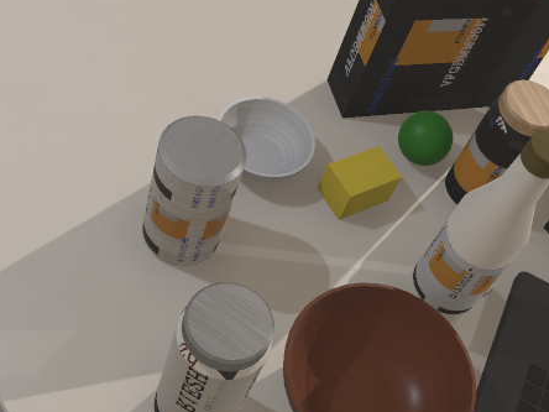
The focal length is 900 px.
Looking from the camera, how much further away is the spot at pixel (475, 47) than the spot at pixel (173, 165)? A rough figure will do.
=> 19 centimetres
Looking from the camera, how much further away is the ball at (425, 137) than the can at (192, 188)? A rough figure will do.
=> 18 centimetres
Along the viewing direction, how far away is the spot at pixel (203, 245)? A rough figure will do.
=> 74 centimetres
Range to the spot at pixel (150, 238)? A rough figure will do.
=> 75 centimetres
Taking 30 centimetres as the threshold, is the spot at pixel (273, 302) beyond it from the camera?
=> Yep
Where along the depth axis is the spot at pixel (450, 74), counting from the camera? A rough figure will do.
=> 88 centimetres
